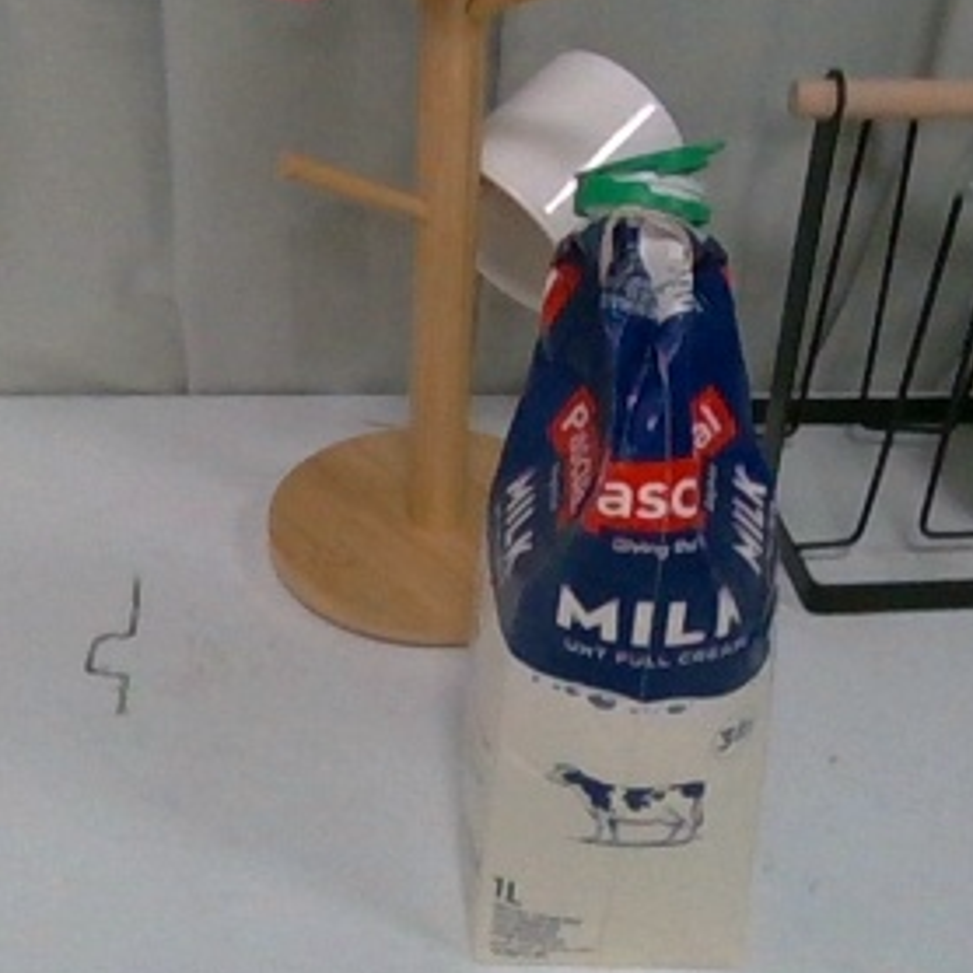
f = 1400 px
1. What depth does the camera see the milk at, in millimeters?
About 301 millimetres from the camera.
2. The milk less wide than 200 millimetres? True or false?
true
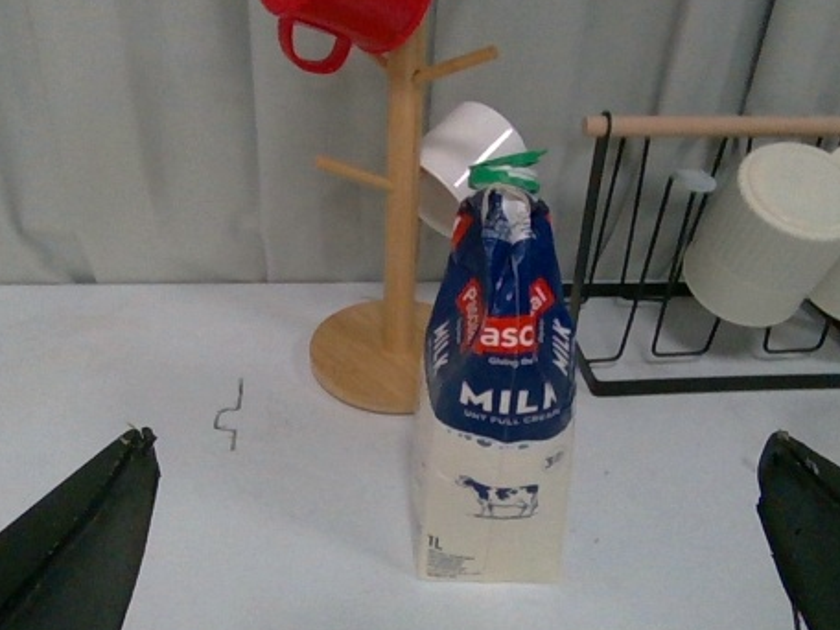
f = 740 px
3. What depth does the camera see the milk at, in millimeters?
About 302 millimetres from the camera.
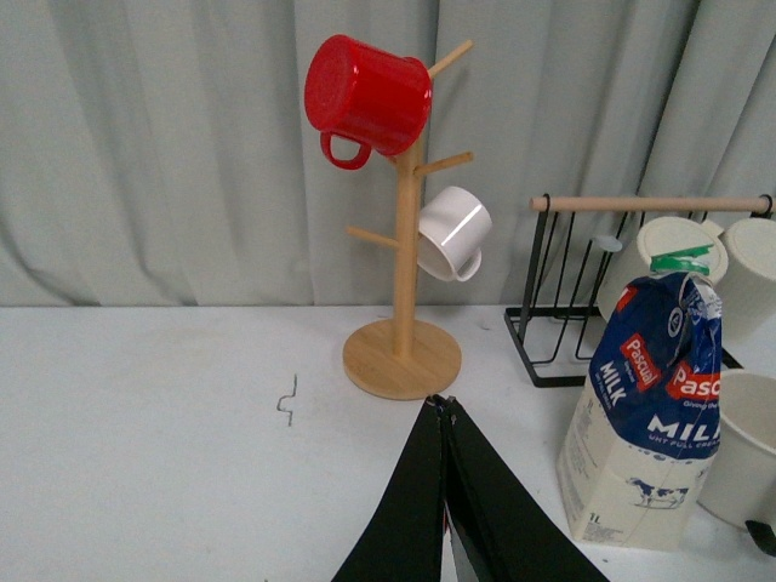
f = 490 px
4. What depth does the camera see the milk at, in millimeters?
About 274 millimetres from the camera.
